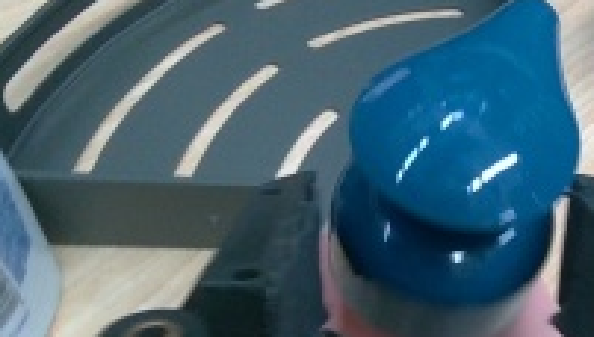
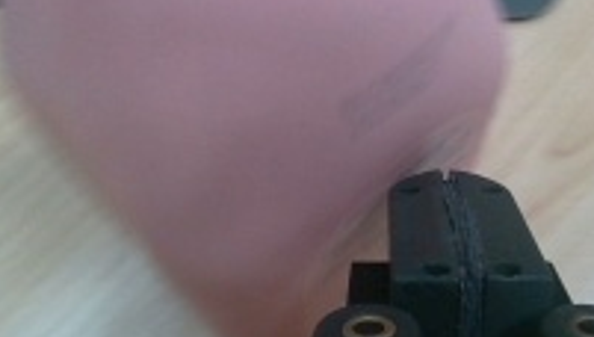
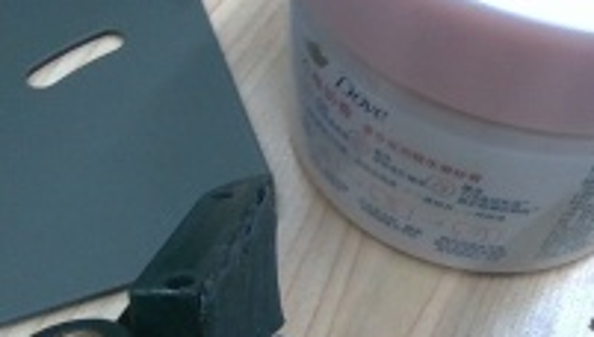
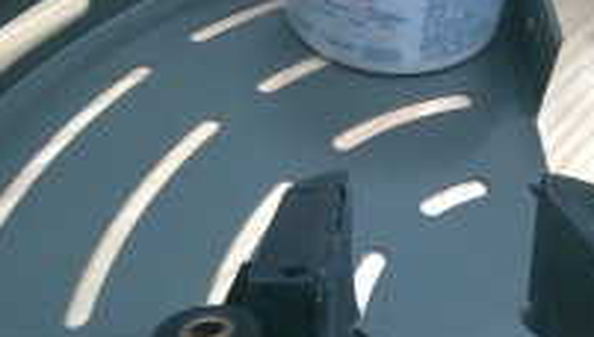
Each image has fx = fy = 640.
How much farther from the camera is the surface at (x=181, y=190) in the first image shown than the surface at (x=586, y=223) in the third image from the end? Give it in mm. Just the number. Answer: 66
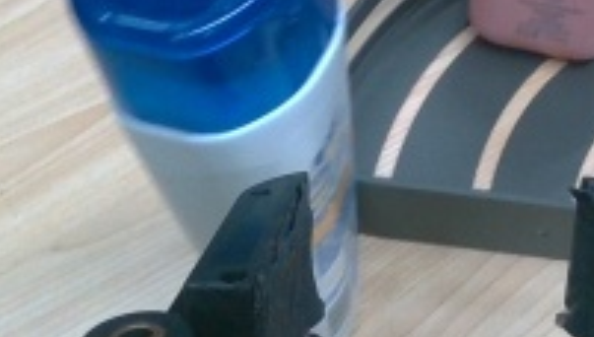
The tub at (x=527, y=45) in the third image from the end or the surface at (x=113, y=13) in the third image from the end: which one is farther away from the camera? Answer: surface at (x=113, y=13) in the third image from the end
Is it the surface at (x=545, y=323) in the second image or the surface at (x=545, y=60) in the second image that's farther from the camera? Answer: surface at (x=545, y=60) in the second image
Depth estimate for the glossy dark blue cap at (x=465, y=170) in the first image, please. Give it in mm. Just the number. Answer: 87
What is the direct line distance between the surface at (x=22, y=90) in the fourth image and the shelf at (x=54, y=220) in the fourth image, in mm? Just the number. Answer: 60
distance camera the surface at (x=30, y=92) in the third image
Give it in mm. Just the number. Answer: 166
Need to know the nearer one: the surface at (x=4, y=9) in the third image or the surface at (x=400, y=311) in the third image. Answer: surface at (x=400, y=311) in the third image
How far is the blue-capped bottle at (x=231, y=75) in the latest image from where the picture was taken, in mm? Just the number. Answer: 93
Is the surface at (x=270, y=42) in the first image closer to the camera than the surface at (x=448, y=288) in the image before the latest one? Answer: no
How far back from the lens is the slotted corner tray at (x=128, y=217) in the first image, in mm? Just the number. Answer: 241
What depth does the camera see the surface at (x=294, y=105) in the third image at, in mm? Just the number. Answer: 151
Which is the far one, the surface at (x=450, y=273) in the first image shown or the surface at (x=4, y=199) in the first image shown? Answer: surface at (x=4, y=199) in the first image shown
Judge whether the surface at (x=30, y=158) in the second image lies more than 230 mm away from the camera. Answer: no
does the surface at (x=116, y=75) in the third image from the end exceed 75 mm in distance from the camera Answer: yes
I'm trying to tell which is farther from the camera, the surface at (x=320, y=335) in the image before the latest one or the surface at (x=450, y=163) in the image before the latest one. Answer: surface at (x=450, y=163) in the image before the latest one
